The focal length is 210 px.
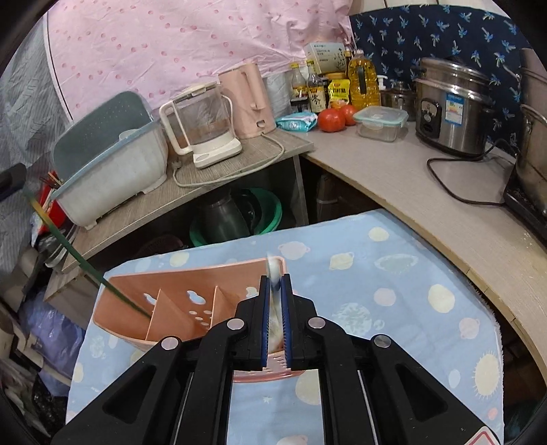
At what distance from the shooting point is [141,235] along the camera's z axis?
0.712 m

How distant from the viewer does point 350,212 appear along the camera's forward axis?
26.94 inches

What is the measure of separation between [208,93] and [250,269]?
1.713ft

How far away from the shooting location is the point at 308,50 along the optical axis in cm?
69.5

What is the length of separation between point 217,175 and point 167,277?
363 millimetres

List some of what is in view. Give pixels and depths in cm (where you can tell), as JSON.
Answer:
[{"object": "pink utensil basket", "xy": [178, 308], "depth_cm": 19.4}, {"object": "white spoon", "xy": [274, 270]}, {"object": "blue tablecloth", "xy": [376, 274], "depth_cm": 27.6}]

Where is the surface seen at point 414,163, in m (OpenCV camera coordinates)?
(0.328, -0.157, 0.401)

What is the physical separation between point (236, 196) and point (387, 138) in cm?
50.4

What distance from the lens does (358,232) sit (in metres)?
0.344

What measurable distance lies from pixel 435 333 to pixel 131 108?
35.06 inches

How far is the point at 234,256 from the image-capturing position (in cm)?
36.5

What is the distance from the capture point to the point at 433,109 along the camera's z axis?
356mm

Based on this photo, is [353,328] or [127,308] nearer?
[127,308]

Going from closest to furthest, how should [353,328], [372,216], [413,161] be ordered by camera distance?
[353,328]
[372,216]
[413,161]

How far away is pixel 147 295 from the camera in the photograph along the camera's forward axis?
0.615 ft

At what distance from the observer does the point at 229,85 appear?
516mm

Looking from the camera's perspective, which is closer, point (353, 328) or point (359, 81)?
point (353, 328)

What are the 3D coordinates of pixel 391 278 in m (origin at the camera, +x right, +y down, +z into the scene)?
(0.165, 0.068, 0.264)
